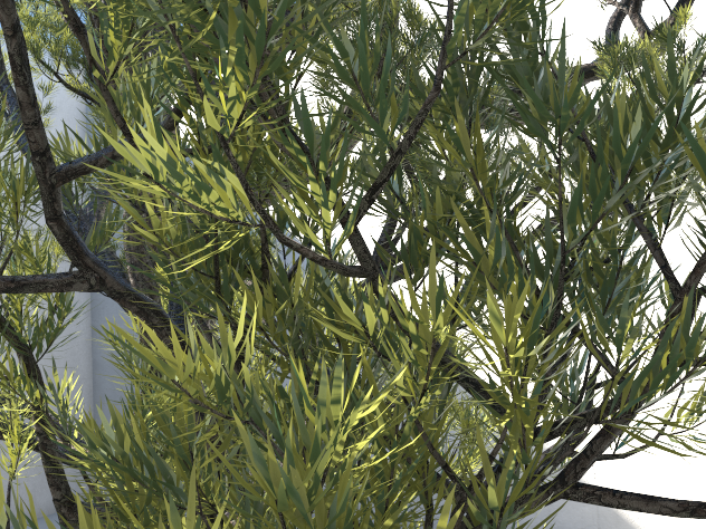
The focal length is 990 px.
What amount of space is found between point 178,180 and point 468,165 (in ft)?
0.29

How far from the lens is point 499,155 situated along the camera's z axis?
1.04ft

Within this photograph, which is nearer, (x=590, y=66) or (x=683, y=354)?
(x=683, y=354)

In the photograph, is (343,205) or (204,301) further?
(204,301)

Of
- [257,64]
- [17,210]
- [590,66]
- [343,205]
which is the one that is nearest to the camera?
[257,64]

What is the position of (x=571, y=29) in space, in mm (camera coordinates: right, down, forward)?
(1035, -1121, 4860)

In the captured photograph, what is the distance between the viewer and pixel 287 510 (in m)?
0.23

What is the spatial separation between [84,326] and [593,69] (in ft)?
15.5

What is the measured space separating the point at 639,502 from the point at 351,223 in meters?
0.13

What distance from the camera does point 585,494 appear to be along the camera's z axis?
1.09ft

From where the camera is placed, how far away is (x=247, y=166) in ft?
1.15

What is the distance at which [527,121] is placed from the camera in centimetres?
30

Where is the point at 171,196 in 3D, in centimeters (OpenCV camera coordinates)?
(-5, -2, 27)

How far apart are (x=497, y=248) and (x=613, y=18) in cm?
184

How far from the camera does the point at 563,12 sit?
4879 millimetres

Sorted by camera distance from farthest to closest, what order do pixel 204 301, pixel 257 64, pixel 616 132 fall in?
pixel 204 301 > pixel 616 132 > pixel 257 64

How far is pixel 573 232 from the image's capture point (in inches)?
12.2

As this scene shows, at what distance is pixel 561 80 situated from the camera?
0.30 meters

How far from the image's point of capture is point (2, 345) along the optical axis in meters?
0.56

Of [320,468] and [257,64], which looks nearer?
[320,468]

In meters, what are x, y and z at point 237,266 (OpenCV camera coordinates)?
(-0.04, 0.00, 0.38)

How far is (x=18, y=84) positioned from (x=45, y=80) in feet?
18.6

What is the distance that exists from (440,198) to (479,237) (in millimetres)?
28
